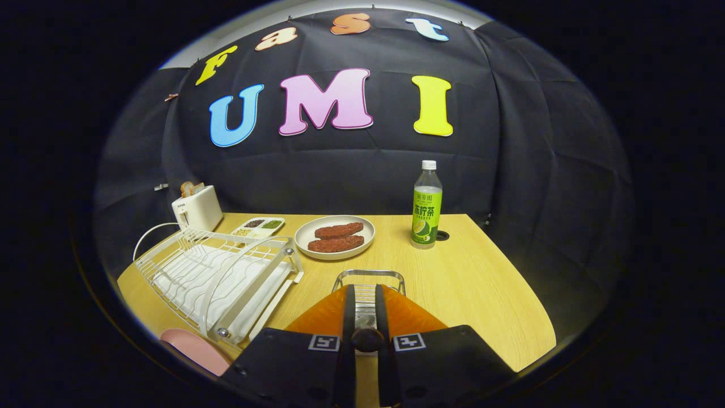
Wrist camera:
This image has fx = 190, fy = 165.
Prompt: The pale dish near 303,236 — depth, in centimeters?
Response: 46.3

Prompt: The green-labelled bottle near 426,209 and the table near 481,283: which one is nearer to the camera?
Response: table

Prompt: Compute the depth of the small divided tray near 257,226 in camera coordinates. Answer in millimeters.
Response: 521

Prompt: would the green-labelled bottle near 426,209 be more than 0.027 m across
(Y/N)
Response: Y

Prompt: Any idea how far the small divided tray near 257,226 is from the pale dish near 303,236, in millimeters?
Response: 192

